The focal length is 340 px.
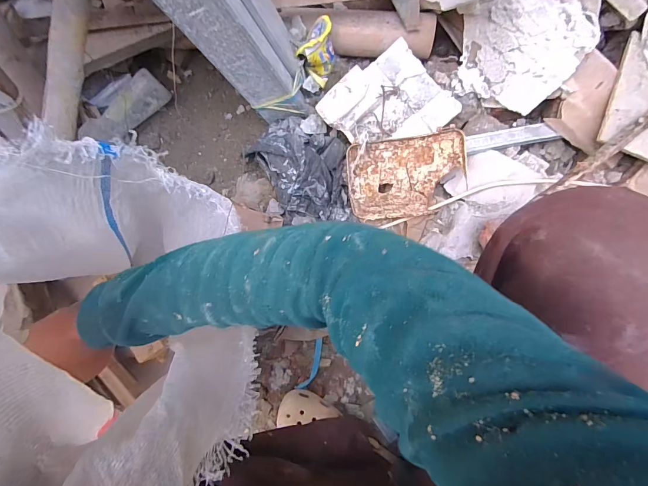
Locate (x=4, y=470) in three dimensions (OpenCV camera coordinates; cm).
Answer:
(-14.8, 10.5, 15.8)

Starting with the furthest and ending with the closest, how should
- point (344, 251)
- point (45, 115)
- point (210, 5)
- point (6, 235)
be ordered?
point (45, 115), point (210, 5), point (6, 235), point (344, 251)

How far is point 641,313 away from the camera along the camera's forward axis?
20.5 centimetres

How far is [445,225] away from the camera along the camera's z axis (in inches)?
24.46

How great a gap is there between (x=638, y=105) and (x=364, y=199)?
1.430 ft

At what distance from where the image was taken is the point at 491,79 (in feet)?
1.88

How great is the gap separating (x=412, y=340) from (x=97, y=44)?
25.78 inches

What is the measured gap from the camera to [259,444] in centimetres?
43.7

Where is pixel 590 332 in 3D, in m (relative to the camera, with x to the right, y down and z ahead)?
(0.167, 0.056, 0.217)

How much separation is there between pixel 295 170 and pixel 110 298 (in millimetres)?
341

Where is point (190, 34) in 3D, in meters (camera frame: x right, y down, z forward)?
(-0.171, -0.268, 0.432)

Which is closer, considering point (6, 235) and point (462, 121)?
point (6, 235)

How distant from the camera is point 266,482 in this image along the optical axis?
34.3 centimetres

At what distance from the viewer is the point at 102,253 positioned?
411 millimetres

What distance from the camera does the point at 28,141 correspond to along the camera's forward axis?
28.1 cm

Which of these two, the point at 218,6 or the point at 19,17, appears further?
the point at 19,17

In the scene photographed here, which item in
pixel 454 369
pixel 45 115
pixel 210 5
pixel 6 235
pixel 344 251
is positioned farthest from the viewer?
pixel 45 115

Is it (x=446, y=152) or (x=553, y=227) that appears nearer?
(x=553, y=227)

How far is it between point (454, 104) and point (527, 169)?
0.16 meters

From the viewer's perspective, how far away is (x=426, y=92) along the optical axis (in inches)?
22.09

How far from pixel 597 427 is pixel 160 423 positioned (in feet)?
0.77

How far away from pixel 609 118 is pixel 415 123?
0.29 meters

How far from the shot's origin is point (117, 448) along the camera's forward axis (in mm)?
204
